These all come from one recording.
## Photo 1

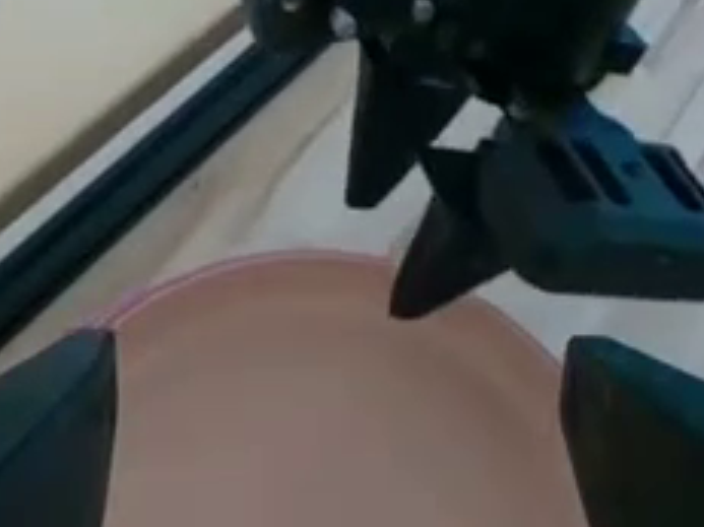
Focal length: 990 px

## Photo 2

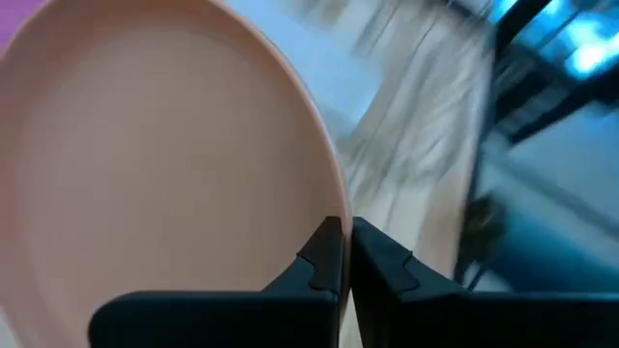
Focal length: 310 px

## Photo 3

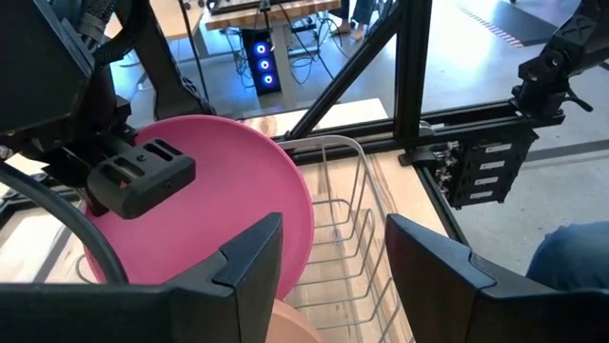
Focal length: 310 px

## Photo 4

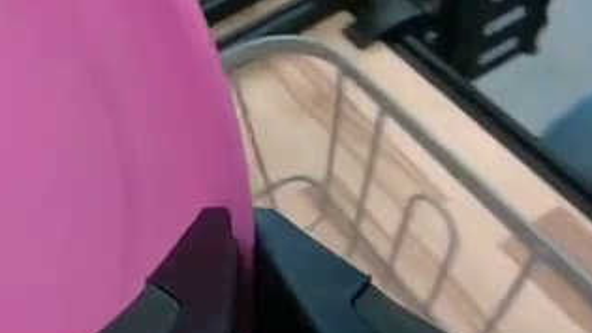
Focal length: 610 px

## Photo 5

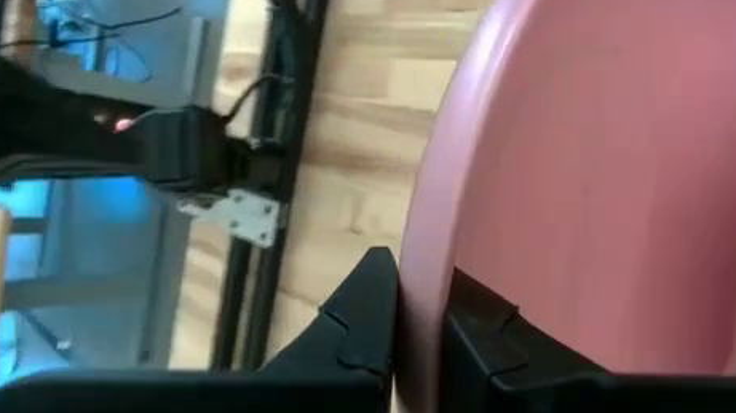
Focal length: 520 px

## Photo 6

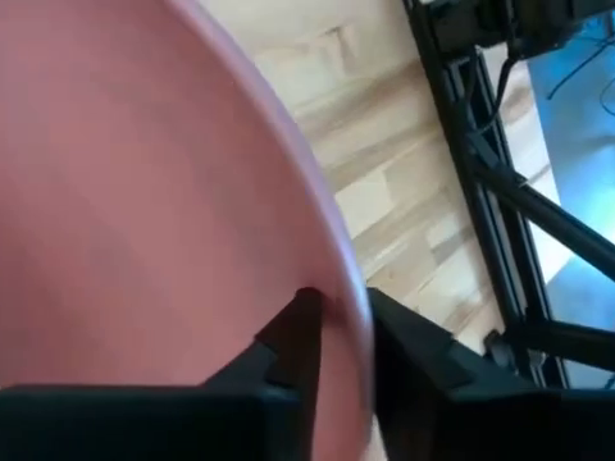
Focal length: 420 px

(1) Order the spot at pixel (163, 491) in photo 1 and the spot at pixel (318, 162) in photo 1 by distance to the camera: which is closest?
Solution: the spot at pixel (163, 491) in photo 1
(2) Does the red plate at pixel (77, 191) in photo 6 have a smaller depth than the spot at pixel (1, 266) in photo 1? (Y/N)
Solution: Y
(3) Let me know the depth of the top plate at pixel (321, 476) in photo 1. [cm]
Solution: 36 cm
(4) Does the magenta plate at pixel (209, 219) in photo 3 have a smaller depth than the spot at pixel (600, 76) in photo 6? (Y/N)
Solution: Y
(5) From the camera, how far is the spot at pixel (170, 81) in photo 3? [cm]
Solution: 42 cm
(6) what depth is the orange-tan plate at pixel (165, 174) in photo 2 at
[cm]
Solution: 14 cm
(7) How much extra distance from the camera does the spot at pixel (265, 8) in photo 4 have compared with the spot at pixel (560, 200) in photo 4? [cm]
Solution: 11 cm
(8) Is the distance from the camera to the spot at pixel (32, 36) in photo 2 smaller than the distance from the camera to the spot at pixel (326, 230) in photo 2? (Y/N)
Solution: N
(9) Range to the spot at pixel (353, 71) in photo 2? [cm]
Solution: 47 cm
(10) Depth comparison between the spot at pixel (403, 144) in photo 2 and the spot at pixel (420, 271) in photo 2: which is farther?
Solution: the spot at pixel (403, 144) in photo 2
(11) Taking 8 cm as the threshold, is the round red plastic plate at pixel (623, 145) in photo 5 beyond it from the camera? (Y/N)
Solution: Y
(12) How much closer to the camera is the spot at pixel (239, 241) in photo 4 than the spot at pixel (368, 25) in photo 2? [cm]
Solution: 44 cm
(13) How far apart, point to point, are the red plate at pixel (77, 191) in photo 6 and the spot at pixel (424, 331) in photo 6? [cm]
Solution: 12 cm
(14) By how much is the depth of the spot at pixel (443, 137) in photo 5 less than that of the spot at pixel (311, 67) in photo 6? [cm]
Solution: 27 cm
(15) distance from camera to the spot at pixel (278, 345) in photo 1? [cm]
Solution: 38 cm
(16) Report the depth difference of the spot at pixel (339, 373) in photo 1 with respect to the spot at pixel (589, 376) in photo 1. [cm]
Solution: 28 cm
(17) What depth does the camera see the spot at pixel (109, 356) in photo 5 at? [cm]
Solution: 249 cm
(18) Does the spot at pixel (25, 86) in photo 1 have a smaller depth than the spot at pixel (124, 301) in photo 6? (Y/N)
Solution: N
